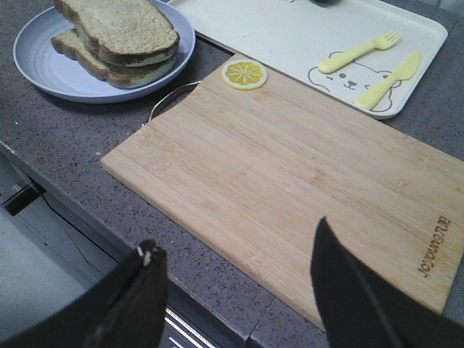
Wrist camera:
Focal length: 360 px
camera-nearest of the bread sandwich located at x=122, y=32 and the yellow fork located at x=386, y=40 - the bread sandwich
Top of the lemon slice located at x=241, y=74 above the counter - 1 inch
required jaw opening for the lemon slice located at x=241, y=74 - 2 inches
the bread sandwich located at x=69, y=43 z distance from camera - 18 inches
